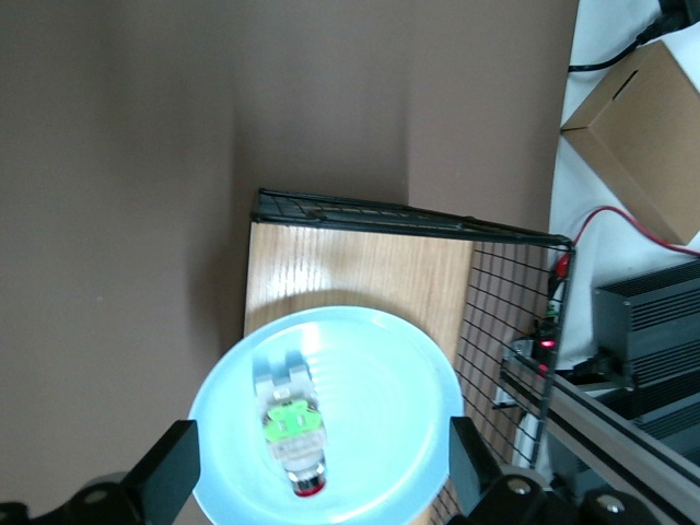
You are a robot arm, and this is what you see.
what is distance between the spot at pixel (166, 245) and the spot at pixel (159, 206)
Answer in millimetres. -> Around 38 millimetres.
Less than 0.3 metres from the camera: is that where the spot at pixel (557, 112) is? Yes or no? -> No.
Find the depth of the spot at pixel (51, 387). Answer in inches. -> Its depth is about 16.1 inches.
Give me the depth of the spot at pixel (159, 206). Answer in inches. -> It's roughly 15.6 inches from the lens.
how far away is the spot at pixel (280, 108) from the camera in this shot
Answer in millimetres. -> Maybe 402 millimetres.
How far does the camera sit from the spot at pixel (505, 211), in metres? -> Maybe 0.475 metres.
